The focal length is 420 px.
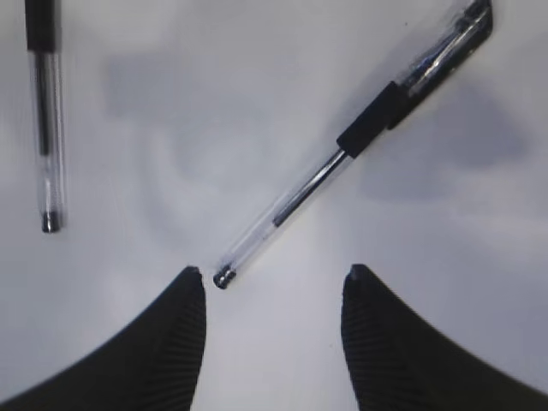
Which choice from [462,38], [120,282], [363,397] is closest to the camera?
[363,397]

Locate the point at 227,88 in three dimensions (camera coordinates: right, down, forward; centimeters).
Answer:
(-2.0, -4.2, 17.4)

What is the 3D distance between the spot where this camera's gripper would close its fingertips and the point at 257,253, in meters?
0.067

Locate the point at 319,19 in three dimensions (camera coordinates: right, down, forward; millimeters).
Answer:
(17, -64, 158)

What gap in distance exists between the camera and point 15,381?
25.2cm

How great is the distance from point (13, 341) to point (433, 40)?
10.54 inches

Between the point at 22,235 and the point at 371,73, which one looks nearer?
the point at 371,73

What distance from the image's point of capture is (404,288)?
17.2 cm

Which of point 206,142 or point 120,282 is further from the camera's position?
point 120,282

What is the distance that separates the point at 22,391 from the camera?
253mm

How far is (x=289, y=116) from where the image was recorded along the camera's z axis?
16.9 centimetres

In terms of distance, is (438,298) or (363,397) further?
(438,298)

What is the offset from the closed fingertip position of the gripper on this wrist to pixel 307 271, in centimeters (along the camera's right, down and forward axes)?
(1.5, 1.0, 6.1)

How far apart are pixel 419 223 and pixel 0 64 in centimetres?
20.5

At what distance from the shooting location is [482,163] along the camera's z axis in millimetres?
154

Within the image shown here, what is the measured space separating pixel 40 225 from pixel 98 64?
0.297ft

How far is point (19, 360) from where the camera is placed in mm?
247

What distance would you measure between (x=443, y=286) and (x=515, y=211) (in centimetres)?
3.9

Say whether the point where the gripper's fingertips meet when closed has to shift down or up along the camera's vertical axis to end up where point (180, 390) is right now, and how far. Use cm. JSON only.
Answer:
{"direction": "down", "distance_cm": 1.8}

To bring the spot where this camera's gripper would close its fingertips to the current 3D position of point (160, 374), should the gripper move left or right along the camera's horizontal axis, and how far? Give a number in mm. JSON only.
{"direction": "left", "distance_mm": 20}

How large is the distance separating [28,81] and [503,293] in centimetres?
22.6

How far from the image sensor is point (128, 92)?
18.7 cm

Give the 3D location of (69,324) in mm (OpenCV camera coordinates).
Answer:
(-111, 73, 228)

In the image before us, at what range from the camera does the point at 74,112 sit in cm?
19.7

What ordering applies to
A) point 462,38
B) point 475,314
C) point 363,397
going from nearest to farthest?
point 363,397 < point 462,38 < point 475,314

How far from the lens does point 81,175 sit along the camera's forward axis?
0.204m

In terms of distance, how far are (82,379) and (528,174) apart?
151 mm
